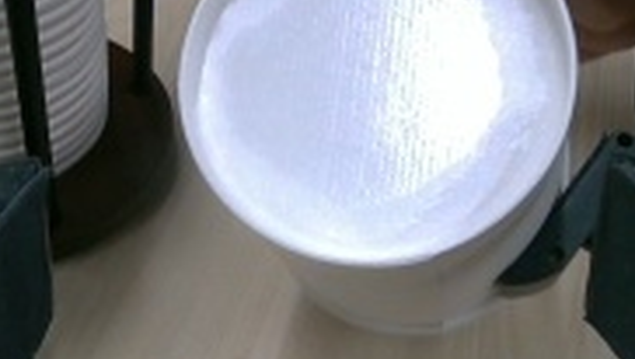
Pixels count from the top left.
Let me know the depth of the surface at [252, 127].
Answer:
Looks like 0.109 m.
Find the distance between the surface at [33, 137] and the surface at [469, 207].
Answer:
I'd say 0.127 m.
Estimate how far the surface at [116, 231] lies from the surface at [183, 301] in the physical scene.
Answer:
Close to 0.032 m.
